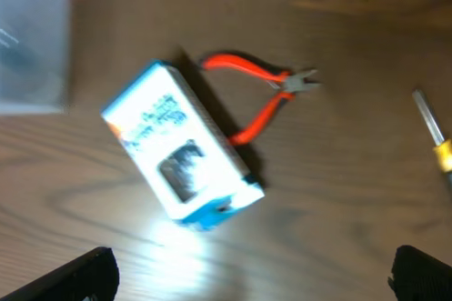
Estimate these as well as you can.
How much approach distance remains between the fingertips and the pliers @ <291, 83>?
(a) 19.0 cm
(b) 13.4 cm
a
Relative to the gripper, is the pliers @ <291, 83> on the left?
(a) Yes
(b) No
b
